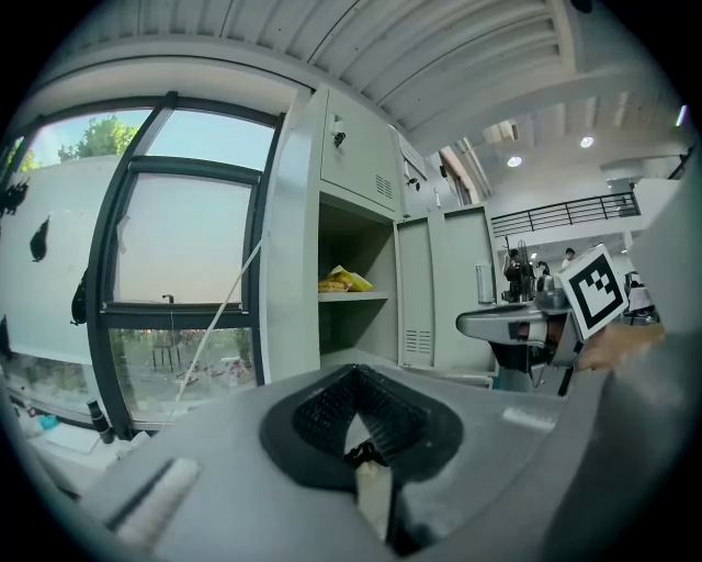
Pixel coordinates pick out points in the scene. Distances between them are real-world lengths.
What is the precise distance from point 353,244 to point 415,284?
313 mm

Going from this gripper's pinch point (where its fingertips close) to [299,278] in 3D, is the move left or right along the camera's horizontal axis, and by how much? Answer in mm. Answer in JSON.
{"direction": "left", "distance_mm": 103}

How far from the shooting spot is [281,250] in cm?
42.3

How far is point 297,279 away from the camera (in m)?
0.301

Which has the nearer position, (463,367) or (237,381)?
(463,367)

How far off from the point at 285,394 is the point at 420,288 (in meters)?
0.419

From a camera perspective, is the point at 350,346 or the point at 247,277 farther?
the point at 247,277

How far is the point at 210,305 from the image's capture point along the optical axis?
68.4cm

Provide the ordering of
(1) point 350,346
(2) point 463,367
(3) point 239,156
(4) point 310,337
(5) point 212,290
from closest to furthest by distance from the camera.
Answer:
(4) point 310,337 → (2) point 463,367 → (1) point 350,346 → (5) point 212,290 → (3) point 239,156

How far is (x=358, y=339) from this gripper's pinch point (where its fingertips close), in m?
0.528

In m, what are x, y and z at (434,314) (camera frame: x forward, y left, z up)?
(0.389, -0.207, -0.082)

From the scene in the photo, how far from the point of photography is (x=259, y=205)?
856mm

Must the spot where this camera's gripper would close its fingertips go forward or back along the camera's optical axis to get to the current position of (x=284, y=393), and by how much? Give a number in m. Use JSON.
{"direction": "back", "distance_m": 0.045}

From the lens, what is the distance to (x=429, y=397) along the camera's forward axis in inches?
2.35

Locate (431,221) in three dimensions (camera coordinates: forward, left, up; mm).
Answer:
(401, -209, 162)

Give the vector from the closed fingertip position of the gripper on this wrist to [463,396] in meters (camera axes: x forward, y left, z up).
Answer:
(-0.055, -0.040, 0.004)

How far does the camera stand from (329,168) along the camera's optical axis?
335mm

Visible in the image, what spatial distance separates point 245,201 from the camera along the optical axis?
2.772ft

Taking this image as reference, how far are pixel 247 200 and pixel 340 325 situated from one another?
920 millimetres

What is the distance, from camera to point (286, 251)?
0.376 m

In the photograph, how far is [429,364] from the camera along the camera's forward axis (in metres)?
0.387

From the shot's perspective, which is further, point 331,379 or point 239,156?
point 239,156

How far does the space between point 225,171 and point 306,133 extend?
786 mm

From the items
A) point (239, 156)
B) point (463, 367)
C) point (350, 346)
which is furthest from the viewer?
point (239, 156)

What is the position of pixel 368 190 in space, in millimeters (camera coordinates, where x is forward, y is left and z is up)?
(405, -40, 243)

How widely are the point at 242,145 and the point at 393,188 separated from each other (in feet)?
3.714

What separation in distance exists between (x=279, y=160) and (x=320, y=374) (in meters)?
0.950
